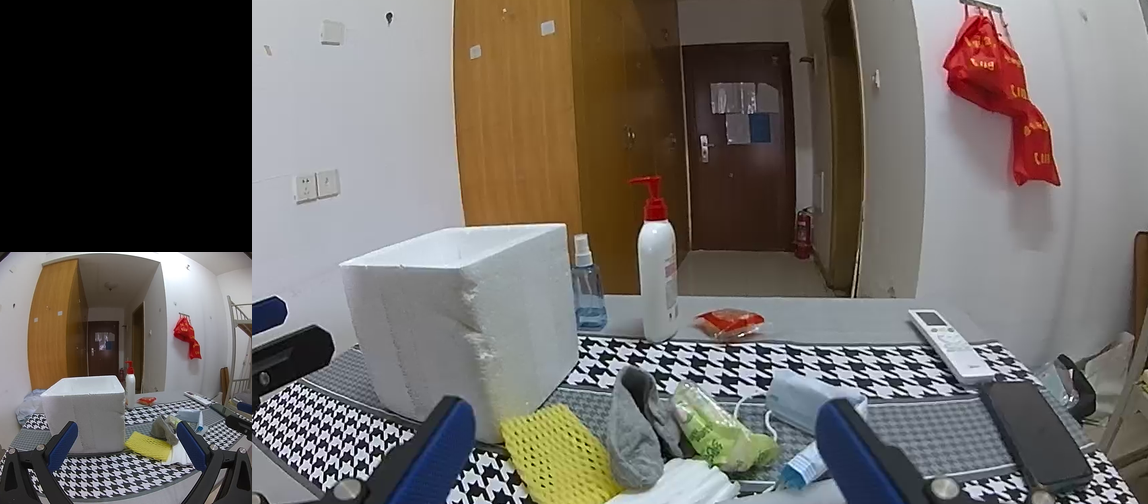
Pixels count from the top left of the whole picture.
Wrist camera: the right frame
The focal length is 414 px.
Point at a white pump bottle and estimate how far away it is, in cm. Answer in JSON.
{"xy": [658, 275], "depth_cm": 48.3}
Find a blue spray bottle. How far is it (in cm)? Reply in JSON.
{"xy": [587, 288], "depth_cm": 55.0}
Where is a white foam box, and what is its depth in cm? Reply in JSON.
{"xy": [463, 322], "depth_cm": 28.9}
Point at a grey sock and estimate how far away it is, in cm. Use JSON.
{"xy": [638, 430], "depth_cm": 28.3}
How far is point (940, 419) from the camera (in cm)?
29.4
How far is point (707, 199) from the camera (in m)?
3.936
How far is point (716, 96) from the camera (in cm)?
361.5
